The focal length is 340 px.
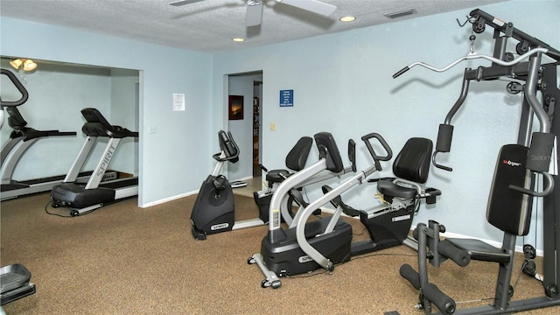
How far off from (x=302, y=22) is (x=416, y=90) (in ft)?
4.93

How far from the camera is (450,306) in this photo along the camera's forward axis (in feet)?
6.81

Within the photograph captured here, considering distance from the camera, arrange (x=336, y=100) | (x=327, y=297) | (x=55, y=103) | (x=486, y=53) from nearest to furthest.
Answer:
1. (x=327, y=297)
2. (x=486, y=53)
3. (x=336, y=100)
4. (x=55, y=103)

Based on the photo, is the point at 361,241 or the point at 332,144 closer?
the point at 332,144

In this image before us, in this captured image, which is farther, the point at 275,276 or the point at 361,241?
the point at 361,241

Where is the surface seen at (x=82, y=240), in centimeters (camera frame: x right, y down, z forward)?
(-213, 89, 373)

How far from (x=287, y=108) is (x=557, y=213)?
3.38 metres

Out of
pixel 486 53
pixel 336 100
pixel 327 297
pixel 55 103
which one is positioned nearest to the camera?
pixel 327 297

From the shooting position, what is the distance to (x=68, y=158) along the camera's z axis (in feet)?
21.0

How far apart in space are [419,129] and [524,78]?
142cm

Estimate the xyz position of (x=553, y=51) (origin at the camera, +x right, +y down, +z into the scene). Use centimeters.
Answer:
(193, -75, 244)

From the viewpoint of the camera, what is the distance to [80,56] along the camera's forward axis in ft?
14.1

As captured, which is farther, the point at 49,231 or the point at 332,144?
the point at 49,231

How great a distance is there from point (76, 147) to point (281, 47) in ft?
14.3

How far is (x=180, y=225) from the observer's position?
4273 millimetres

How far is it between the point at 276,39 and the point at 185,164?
2.49 meters

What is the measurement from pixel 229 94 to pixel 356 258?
4.09 meters

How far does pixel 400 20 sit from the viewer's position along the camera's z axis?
3.88m

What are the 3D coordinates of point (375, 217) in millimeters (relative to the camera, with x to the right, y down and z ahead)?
(914, 572, 3291)

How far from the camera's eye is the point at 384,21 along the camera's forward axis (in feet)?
12.9

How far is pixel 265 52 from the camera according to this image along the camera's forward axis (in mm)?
5211

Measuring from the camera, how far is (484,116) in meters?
3.48

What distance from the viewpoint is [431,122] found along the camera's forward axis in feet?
12.5
